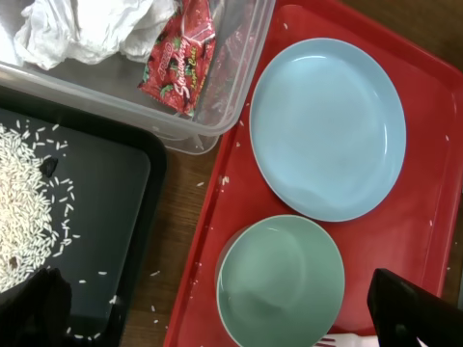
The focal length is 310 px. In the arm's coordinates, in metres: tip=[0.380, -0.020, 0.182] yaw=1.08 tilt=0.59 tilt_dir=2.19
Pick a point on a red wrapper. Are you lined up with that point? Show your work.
Red wrapper: pixel (183, 49)
Going straight down, the gripper lands at: (156, 226)
Error right in the image ~ 0.018 m
Error up in the image ~ 0.155 m
Image right, in the arm's axes = (cos(yaw), sin(yaw)) = (cos(1.08), sin(1.08)) = (0.471, 0.882)
Image up, in the arm's axes = (-sin(yaw), cos(yaw)) = (-0.882, 0.471)
Move = error right * image right + error up * image up = 0.018 * (0.471, 0.882) + 0.155 * (-0.882, 0.471) = (-0.128, 0.089) m
Target = tip + move = (0.380, -0.020) + (-0.128, 0.089) = (0.252, 0.069) m
Distance to move = sqrt((-0.128)**2 + 0.089**2) = 0.156 m
Lined up (within 0.02 m)? 0.156 >= 0.02, so no
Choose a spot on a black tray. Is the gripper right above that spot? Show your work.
Black tray: pixel (115, 163)
Going straight down, the gripper lands at: (156, 226)
Error right in the image ~ -0.037 m
Error up in the image ~ 0.054 m
Image right, in the arm's axes = (cos(yaw), sin(yaw)) = (cos(1.08), sin(1.08)) = (0.471, 0.882)
Image up, in the arm's axes = (-sin(yaw), cos(yaw)) = (-0.882, 0.471)
Move = error right * image right + error up * image up = -0.037 * (0.471, 0.882) + 0.054 * (-0.882, 0.471) = (-0.065, -0.007) m
Target = tip + move = (0.380, -0.020) + (-0.065, -0.007) = (0.315, -0.027) m
Distance to move = sqrt((-0.065)**2 + (-0.007)**2) = 0.065 m
Lined up (within 0.02 m)? 0.065 >= 0.02, so no
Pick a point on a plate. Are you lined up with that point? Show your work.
Plate: pixel (327, 129)
Going straight down, the gripper lands at: (156, 226)
Error right in the image ~ 0.175 m
Error up in the image ~ 0.098 m
Image right, in the arm's axes = (cos(yaw), sin(yaw)) = (cos(1.08), sin(1.08)) = (0.471, 0.882)
Image up, in the arm's axes = (-sin(yaw), cos(yaw)) = (-0.882, 0.471)
Move = error right * image right + error up * image up = 0.175 * (0.471, 0.882) + 0.098 * (-0.882, 0.471) = (-0.004, 0.201) m
Target = tip + move = (0.380, -0.020) + (-0.004, 0.201) = (0.376, 0.181) m
Distance to move = sqrt((-0.004)**2 + 0.201**2) = 0.201 m
Lined up (within 0.02 m)? 0.201 >= 0.02, so no
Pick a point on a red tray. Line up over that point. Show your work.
Red tray: pixel (397, 239)
Going straight down, the gripper lands at: (156, 226)
Error right in the image ~ 0.272 m
Error up in the image ~ -0.021 m
Image right, in the arm's axes = (cos(yaw), sin(yaw)) = (cos(1.08), sin(1.08)) = (0.471, 0.882)
Image up, in the arm's axes = (-sin(yaw), cos(yaw)) = (-0.882, 0.471)
Move = error right * image right + error up * image up = 0.272 * (0.471, 0.882) + (-0.021) * (-0.882, 0.471) = (0.147, 0.230) m
Target = tip + move = (0.380, -0.020) + (0.147, 0.230) = (0.527, 0.210) m
Distance to move = sqrt(0.147**2 + 0.230**2) = 0.273 m
Lined up to begin with (within 0.02 m)? 0.273 >= 0.02, so no
